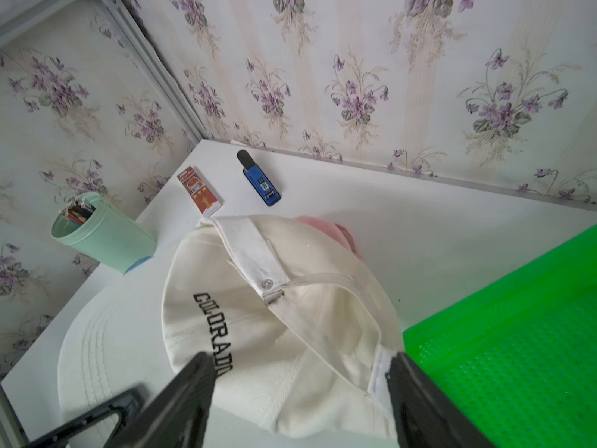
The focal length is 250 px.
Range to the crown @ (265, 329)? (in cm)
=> 21.1 centimetres
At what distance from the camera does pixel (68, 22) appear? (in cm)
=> 51.4 centimetres
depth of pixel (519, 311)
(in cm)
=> 32.2 centimetres
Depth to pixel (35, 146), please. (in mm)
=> 521 millimetres
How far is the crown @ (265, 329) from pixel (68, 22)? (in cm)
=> 71.9 centimetres
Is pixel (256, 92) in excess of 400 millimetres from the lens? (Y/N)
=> Y
